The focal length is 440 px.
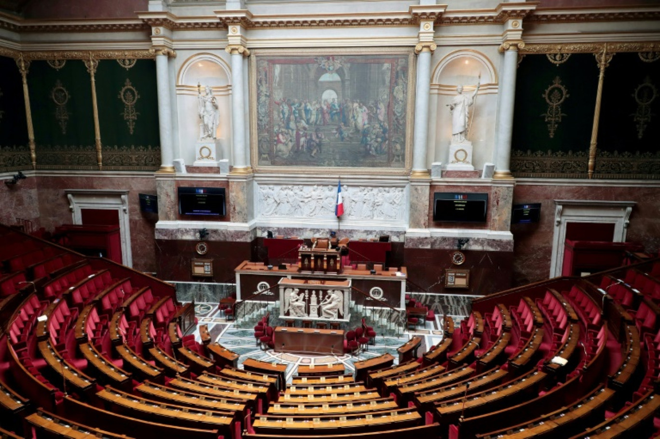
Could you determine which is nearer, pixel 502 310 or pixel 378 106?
pixel 502 310

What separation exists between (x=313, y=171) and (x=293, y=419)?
1043 centimetres

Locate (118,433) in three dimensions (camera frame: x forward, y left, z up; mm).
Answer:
(5961, 2851, -2890)

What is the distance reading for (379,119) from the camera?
1519 centimetres

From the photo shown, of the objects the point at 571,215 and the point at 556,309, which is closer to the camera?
the point at 556,309

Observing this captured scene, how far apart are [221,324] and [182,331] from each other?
132 cm

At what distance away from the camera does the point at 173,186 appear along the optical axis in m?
15.5

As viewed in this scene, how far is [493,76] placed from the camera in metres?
14.4

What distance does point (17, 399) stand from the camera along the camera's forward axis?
6.02 meters

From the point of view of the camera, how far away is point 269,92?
608 inches

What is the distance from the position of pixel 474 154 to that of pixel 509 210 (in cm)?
226

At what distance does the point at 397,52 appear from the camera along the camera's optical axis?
1465cm

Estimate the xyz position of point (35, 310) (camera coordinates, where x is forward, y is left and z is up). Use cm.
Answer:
(988, 660, -204)

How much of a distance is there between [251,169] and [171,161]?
9.27 ft

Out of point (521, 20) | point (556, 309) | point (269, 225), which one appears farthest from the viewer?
point (269, 225)

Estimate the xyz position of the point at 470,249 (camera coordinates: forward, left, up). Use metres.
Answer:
(14.50, -4.62, -0.97)

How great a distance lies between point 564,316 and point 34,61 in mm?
18850

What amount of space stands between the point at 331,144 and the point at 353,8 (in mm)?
4482

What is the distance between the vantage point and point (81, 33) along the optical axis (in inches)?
618

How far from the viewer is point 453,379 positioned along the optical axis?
7.71m

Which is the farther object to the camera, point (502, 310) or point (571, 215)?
point (571, 215)

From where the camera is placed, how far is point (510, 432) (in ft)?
17.8

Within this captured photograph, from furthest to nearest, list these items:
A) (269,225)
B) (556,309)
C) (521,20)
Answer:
(269,225) → (521,20) → (556,309)
